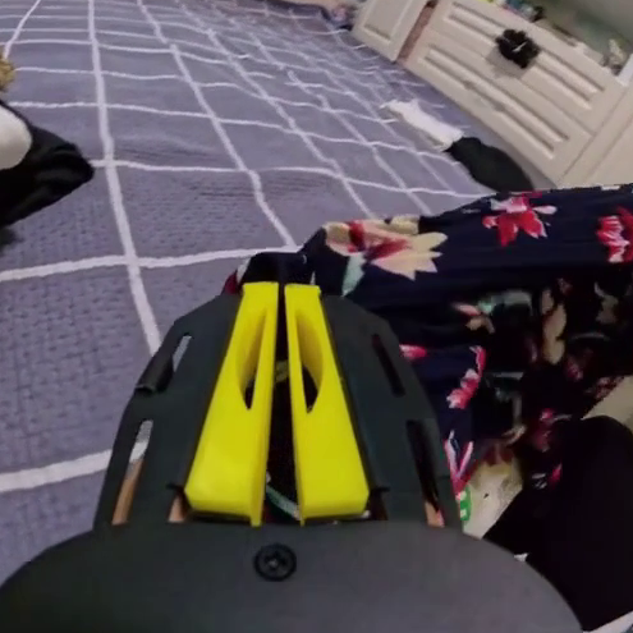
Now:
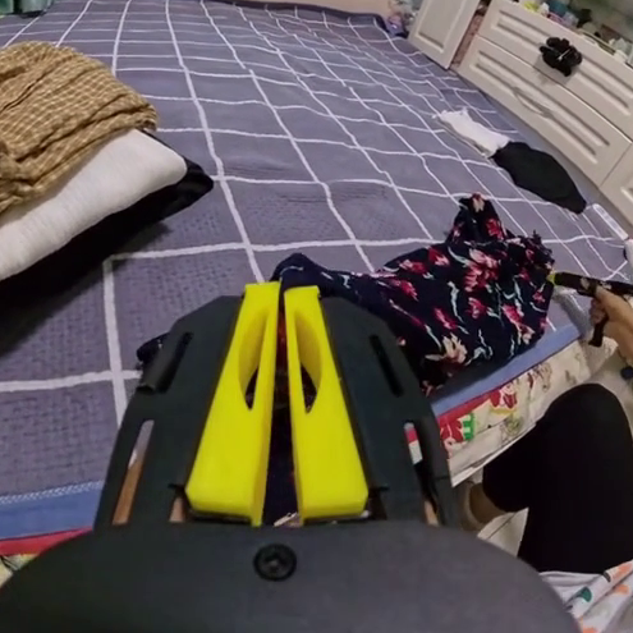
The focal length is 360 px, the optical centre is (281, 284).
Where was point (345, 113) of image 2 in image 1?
[283, 96]
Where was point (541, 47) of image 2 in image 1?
[496, 39]
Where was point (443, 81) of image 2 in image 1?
[389, 74]
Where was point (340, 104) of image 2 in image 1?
[277, 87]
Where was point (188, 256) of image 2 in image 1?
[37, 280]
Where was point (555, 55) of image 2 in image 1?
[511, 47]
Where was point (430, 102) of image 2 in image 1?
[377, 93]
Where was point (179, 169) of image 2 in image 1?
[17, 143]
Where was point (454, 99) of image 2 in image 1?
[402, 91]
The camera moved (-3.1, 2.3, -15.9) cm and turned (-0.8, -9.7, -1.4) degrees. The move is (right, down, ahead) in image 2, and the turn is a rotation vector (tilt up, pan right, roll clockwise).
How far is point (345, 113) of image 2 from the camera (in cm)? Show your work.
Same point in image 1: (283, 96)
Lens distortion: too large to triangulate
Depth by eye ≈ 88.3 cm
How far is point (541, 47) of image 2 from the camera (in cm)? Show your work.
Same point in image 1: (496, 39)
Lens distortion: too large to triangulate
Depth by eye ≈ 106.6 cm
